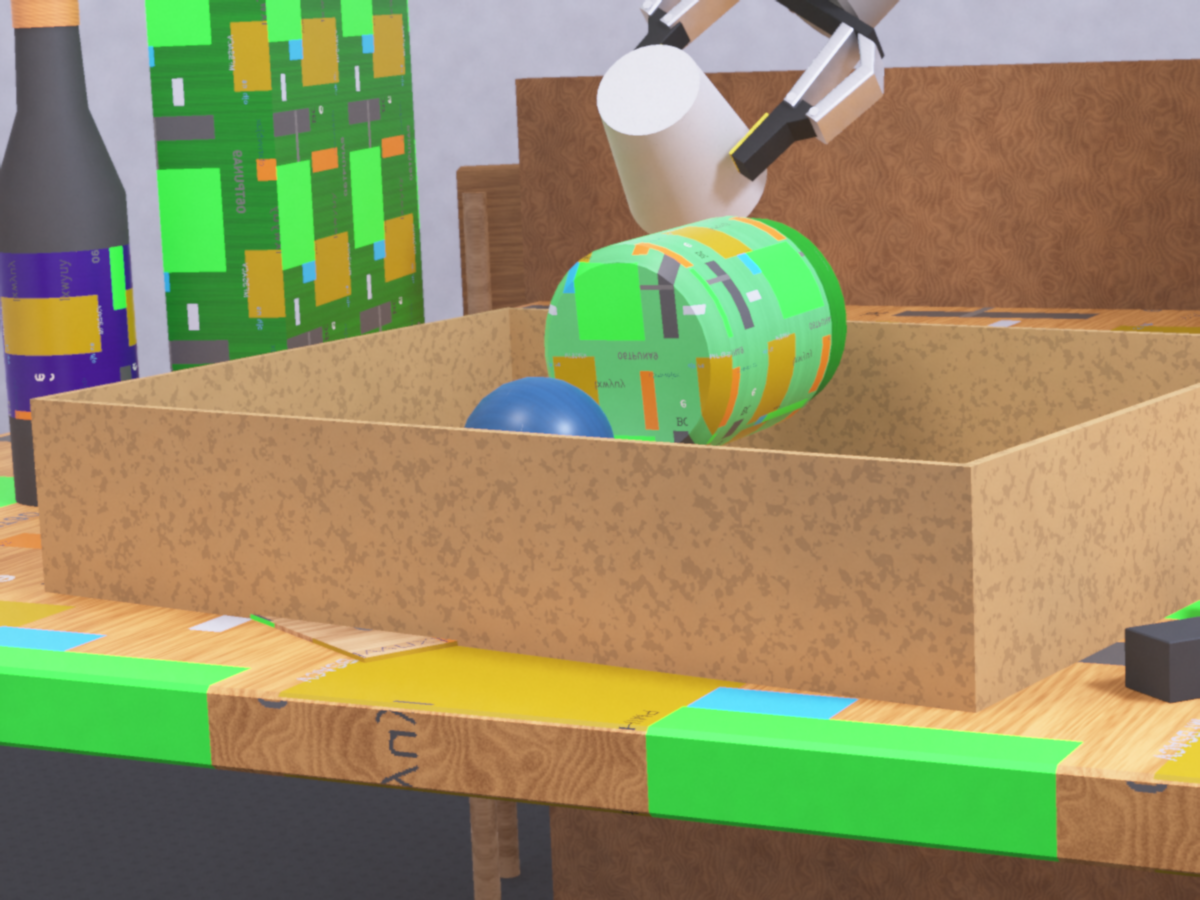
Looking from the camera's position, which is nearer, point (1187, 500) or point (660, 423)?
point (1187, 500)

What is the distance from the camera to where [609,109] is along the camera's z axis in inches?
50.18

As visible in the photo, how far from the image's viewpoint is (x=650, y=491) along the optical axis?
870 mm

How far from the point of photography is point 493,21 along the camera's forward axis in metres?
4.339

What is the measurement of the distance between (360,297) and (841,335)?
33.0 cm

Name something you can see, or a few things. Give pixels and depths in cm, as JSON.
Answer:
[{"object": "cup", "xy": [673, 141], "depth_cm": 126.7}, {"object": "jar", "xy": [699, 330], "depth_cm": 102.0}]

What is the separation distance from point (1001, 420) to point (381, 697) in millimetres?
366

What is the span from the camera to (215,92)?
1232 millimetres

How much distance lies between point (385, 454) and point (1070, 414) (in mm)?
318

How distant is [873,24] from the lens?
131.2cm

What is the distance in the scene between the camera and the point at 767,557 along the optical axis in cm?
84.8

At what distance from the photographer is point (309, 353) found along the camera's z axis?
1.154 m

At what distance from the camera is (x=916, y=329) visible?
3.749 ft

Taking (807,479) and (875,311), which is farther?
(875,311)

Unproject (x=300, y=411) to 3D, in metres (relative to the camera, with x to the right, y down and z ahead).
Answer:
(-0.127, -0.016, 1.152)

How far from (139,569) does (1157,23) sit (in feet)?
11.668

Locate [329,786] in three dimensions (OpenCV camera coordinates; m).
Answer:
(-0.366, 0.455, 3.670)

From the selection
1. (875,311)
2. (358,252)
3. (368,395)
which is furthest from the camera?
(875,311)
